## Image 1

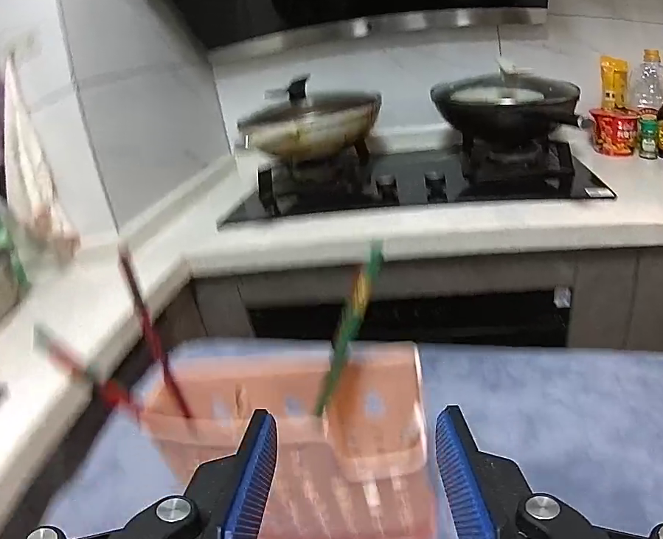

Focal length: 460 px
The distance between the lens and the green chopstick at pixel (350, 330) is 26.8 centimetres.
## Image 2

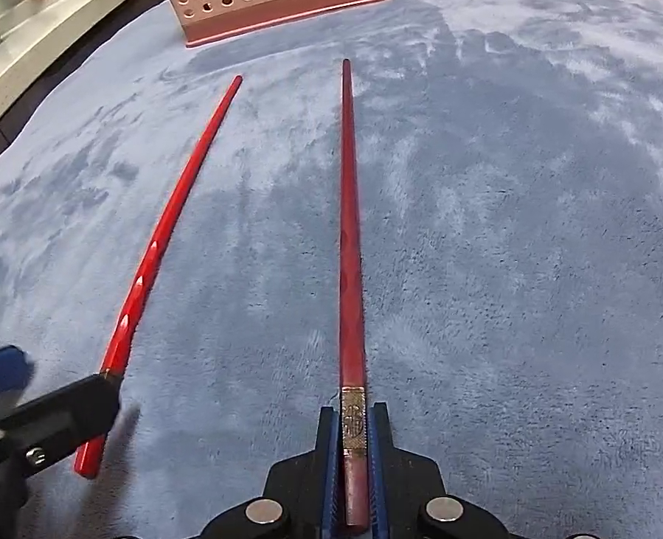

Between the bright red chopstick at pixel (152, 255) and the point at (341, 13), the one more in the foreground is the bright red chopstick at pixel (152, 255).
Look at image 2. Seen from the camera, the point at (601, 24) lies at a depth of 23.0 centimetres.
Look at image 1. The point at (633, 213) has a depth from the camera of 63.8 centimetres.
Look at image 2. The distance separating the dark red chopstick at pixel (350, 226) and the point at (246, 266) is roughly 4.1 centimetres.
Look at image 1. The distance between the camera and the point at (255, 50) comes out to 111.5 centimetres.
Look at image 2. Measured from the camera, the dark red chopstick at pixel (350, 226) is 16.7 centimetres away.
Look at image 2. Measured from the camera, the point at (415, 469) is 8.7 centimetres away.
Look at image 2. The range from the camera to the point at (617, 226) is 13.9 centimetres.
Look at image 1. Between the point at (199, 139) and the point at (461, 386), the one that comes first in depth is the point at (461, 386).
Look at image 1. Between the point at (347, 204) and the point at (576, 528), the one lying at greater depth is the point at (347, 204).
